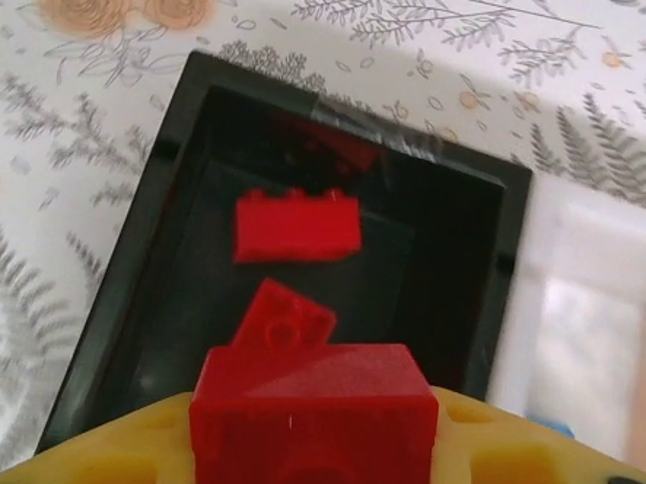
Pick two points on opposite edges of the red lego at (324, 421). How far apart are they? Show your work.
Physical size ~ 2.9 cm
Edges: (190, 421), (436, 421)
Size in pixels = 436 - 190 = 246 px
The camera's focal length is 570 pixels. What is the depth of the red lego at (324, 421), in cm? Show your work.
Distance from the camera = focal length * physical size / size in pixels = 570 * 2.9 / 246 = 6.7 cm
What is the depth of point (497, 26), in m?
0.293
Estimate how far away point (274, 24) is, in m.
0.271
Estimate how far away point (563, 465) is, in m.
0.066
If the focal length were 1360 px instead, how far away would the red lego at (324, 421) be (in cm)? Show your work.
Distance from the camera = focal length * physical size / size in pixels = 1360 * 2.9 / 246 = 16.0 cm
